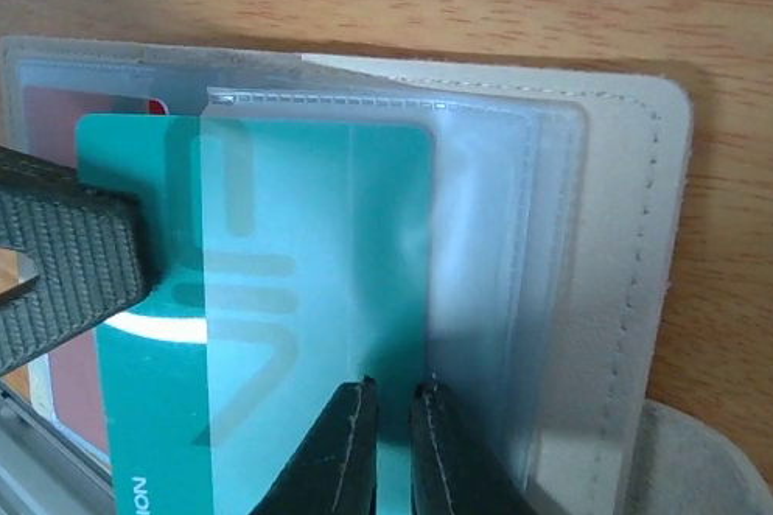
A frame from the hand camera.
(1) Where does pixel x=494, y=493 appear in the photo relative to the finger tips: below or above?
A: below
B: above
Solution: A
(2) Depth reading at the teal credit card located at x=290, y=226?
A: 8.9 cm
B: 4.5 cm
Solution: A
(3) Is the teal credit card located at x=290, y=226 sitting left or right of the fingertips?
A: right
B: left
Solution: B
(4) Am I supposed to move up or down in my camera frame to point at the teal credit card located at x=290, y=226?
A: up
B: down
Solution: A
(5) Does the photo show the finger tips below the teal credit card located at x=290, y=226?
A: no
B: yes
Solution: B
